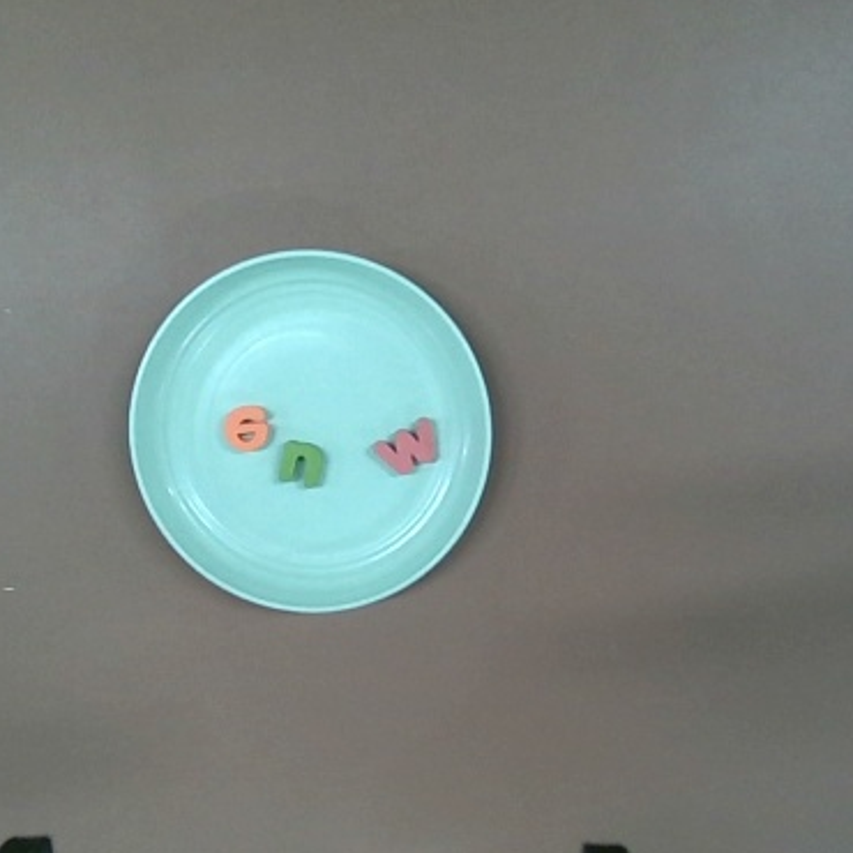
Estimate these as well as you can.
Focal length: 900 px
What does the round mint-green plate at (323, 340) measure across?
19.7 cm
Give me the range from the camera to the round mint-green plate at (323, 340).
49.6 cm
